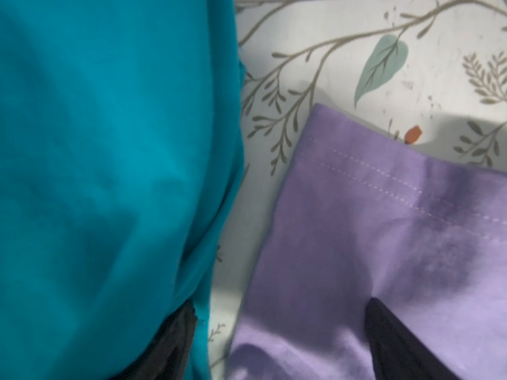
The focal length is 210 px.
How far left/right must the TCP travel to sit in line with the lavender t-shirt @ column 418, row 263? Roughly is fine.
Right: 6 cm

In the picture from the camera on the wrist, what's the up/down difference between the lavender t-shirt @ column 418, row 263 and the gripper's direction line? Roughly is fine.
Up: 2 cm

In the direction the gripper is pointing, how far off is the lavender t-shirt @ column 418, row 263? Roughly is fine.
1 cm

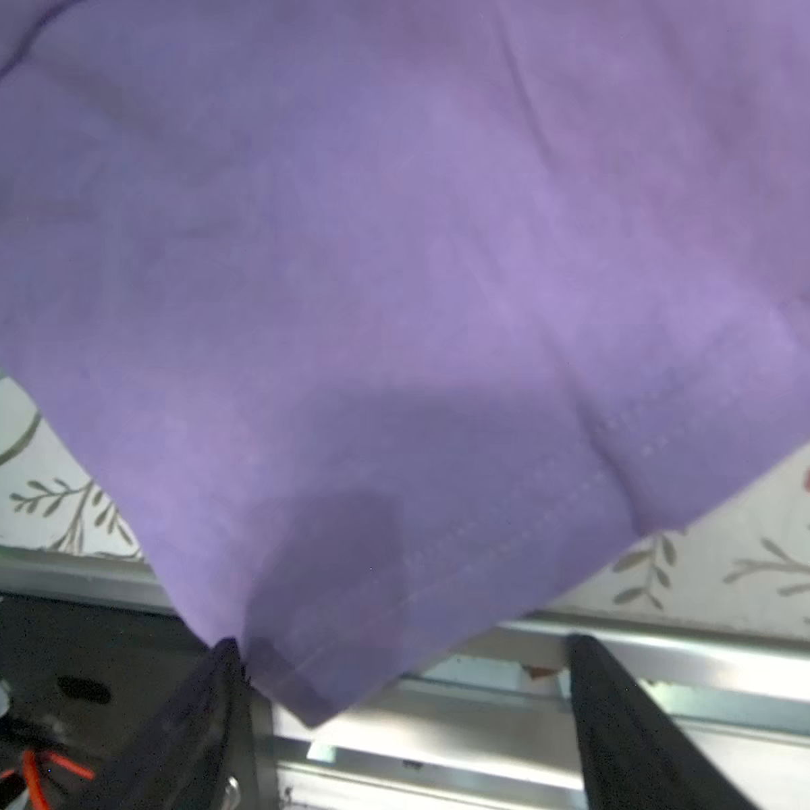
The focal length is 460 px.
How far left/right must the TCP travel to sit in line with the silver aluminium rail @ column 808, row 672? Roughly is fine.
Right: 8 cm

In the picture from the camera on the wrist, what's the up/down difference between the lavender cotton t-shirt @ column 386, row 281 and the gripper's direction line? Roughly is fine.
Up: 7 cm

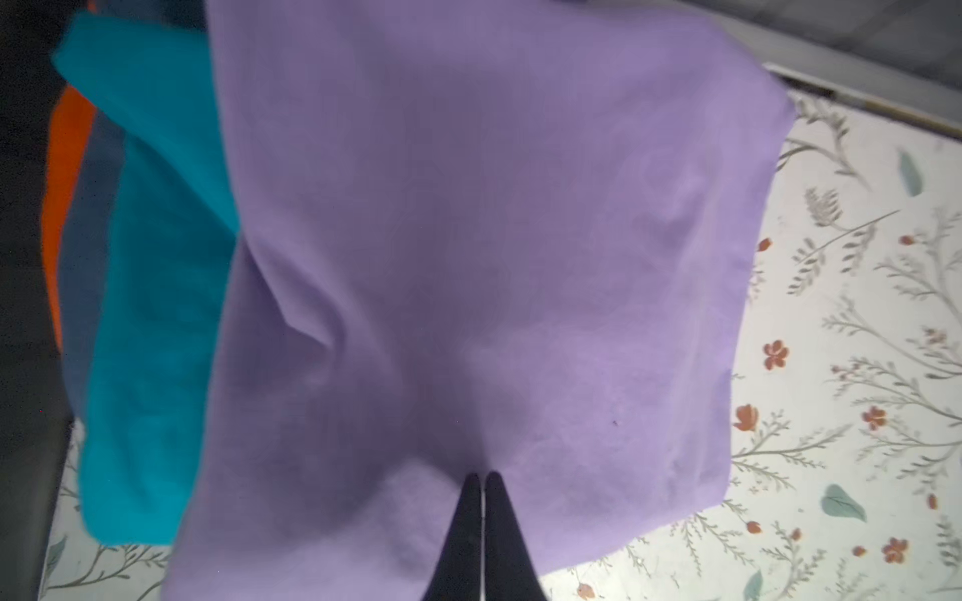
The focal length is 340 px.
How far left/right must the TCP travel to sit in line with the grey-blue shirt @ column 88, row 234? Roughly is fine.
Left: 16 cm

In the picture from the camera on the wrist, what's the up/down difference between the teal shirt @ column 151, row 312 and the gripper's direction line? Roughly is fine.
Up: 3 cm

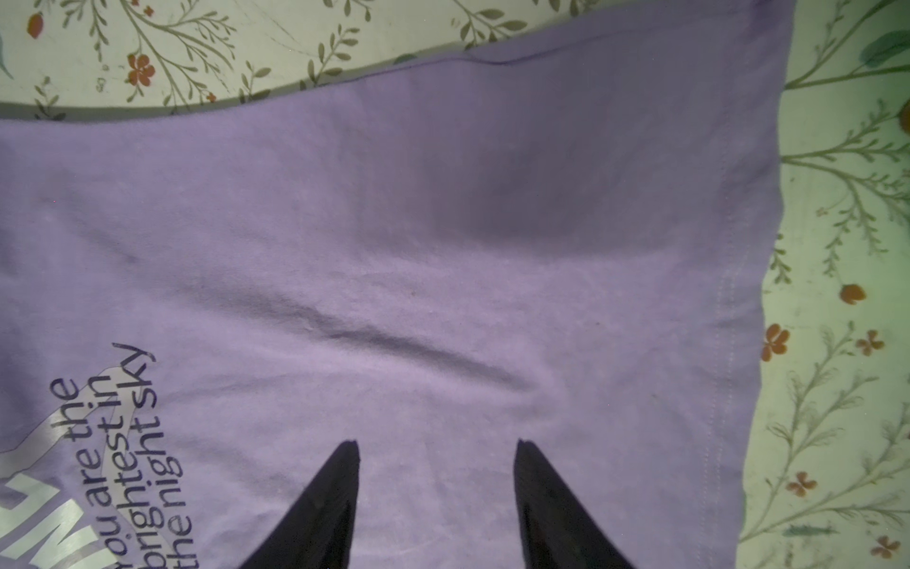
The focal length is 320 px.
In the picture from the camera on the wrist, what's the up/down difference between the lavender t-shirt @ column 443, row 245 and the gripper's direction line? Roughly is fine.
Up: 3 cm

